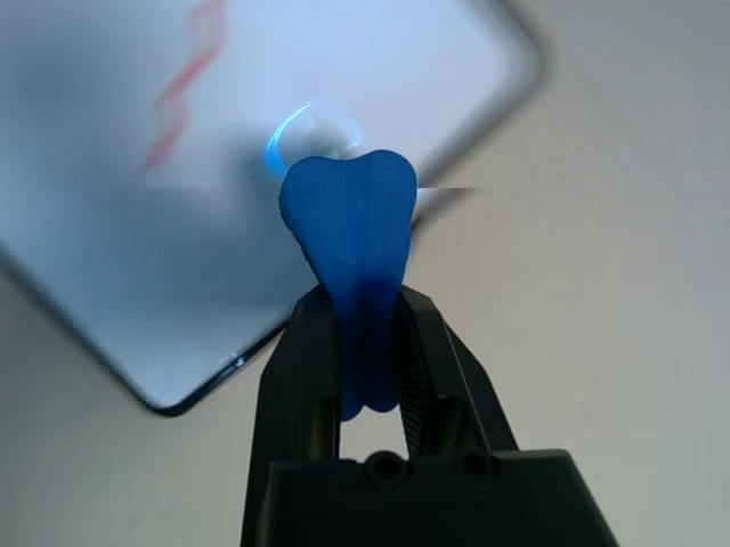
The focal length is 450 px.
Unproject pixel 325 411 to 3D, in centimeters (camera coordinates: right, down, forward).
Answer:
(-0.7, 2.7, 8.8)

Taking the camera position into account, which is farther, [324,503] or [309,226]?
[309,226]

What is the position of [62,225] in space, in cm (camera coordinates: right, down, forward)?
(-13.4, -2.2, 20.1)

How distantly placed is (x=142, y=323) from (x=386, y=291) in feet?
0.481

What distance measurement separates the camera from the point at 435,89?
0.660 feet

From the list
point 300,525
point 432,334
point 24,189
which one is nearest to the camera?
point 300,525

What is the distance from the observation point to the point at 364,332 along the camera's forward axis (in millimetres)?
128

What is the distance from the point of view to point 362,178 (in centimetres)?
12.3

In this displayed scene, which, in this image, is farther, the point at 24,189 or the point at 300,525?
the point at 24,189

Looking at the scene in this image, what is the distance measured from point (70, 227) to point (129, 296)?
4.0cm

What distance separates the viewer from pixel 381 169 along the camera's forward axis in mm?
124

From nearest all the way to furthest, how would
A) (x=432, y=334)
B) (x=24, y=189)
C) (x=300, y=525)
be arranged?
(x=300, y=525), (x=432, y=334), (x=24, y=189)

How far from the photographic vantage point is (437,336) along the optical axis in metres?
0.108

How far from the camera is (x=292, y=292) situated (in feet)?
0.702

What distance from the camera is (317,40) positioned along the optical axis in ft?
0.621

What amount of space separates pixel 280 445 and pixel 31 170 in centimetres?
18.7

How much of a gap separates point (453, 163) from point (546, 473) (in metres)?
0.162

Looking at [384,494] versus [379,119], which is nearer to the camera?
[384,494]

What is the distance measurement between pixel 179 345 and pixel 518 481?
19.1 centimetres

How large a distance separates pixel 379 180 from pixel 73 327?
0.177 m

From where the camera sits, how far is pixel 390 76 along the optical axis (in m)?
0.197

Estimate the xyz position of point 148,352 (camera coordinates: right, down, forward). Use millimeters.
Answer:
(-104, 40, 222)

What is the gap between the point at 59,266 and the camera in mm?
206
